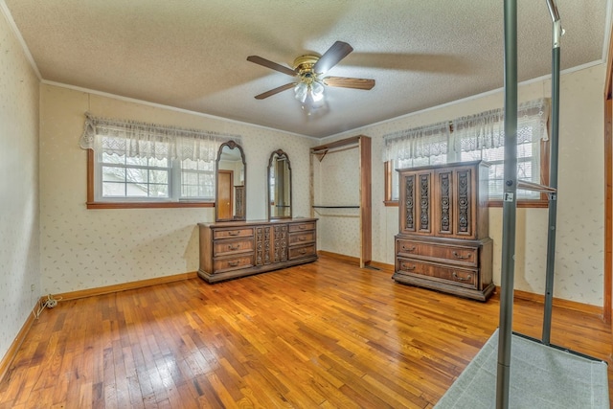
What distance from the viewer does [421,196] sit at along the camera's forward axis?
11.0 feet

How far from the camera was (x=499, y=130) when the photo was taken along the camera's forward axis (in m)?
3.05

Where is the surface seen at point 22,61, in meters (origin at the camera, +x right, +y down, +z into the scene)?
(-2.40, -1.21, 2.23)

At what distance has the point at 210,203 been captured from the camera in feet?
13.2

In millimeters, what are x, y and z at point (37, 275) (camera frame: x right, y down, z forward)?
(-2802, 739, 2746)

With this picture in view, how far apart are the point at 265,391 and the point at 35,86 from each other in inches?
142

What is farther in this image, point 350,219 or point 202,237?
point 350,219

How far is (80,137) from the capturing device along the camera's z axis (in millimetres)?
3059

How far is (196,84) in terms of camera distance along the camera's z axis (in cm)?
293

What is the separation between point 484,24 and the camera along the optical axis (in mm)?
1927

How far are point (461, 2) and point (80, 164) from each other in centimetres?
399

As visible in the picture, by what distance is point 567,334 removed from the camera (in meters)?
2.15

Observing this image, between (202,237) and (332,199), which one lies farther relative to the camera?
(332,199)

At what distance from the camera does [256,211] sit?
4520mm

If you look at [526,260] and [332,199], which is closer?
[526,260]

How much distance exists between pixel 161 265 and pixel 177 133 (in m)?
1.83

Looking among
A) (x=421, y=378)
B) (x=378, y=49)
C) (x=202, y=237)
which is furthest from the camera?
(x=202, y=237)

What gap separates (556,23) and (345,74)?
5.11 feet

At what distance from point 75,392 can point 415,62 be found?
3512 millimetres

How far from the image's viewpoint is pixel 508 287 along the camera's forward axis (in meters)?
0.85

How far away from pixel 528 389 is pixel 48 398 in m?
2.55

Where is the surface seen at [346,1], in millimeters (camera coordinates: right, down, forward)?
(258, -1320, 1712)

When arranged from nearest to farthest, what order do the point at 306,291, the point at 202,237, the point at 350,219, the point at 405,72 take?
the point at 405,72 → the point at 306,291 → the point at 202,237 → the point at 350,219
